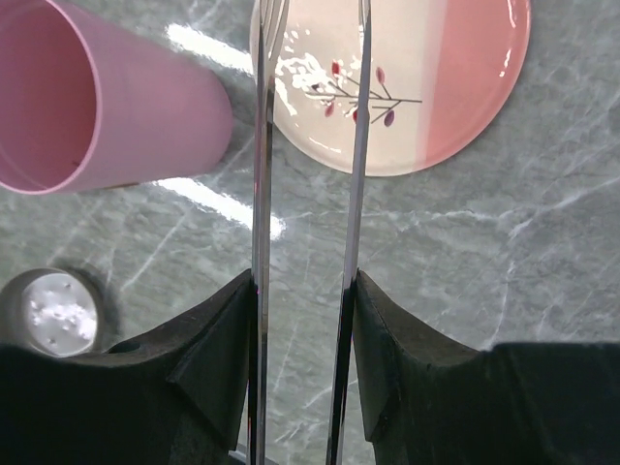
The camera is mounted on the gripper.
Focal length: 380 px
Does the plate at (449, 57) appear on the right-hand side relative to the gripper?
Yes.
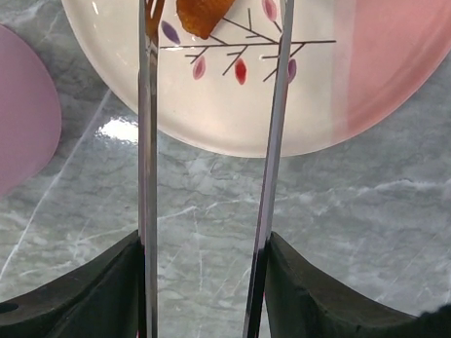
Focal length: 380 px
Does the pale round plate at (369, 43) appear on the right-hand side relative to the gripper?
Yes.
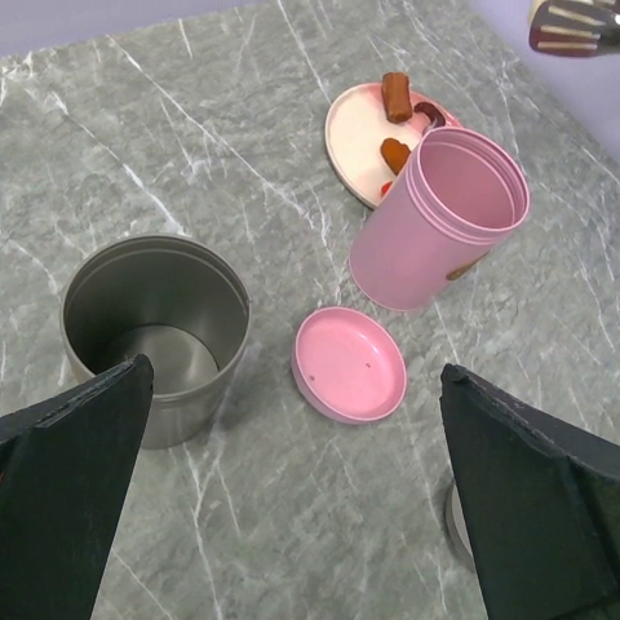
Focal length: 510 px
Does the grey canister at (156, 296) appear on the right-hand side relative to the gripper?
No.
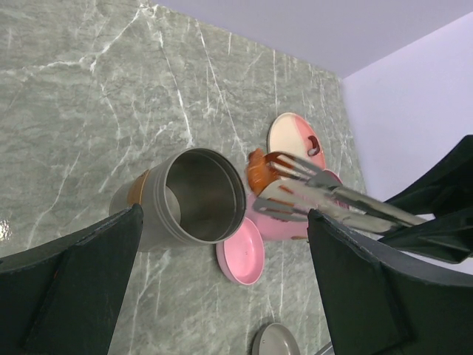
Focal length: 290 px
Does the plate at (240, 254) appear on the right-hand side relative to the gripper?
Yes.
